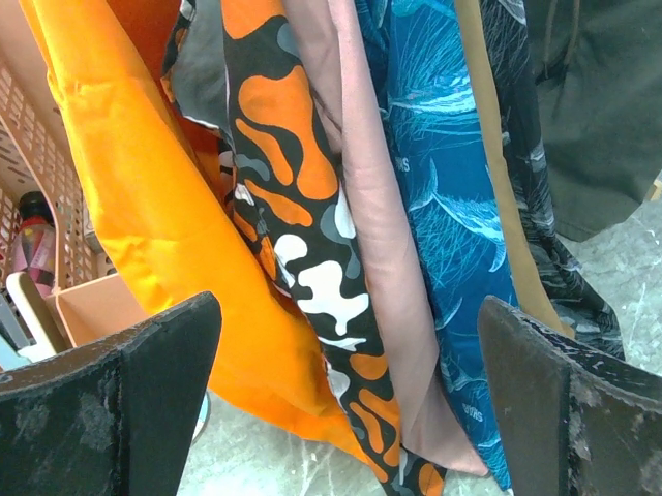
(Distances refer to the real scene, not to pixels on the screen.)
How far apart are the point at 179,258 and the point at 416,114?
0.491ft

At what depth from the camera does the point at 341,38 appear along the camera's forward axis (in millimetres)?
209

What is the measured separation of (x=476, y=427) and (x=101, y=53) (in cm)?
34.0

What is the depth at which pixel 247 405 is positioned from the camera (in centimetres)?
34.4

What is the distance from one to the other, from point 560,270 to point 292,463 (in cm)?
27.2

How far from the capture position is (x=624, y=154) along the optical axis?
1.287 ft

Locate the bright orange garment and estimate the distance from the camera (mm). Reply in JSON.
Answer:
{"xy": [125, 207], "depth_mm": 243}

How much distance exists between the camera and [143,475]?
3.99 inches

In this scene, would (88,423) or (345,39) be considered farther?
(345,39)

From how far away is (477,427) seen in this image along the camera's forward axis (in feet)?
1.113

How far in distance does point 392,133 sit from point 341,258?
0.080 m

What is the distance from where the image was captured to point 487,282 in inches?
10.38

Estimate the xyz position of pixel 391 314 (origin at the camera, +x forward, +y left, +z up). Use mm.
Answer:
(282, -39, -42)

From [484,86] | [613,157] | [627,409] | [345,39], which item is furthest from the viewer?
[613,157]

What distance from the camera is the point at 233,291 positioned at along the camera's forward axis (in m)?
0.266

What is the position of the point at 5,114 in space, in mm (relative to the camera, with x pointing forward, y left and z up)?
(473, 326, 135)

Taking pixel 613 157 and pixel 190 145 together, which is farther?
pixel 613 157

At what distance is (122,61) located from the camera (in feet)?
0.680
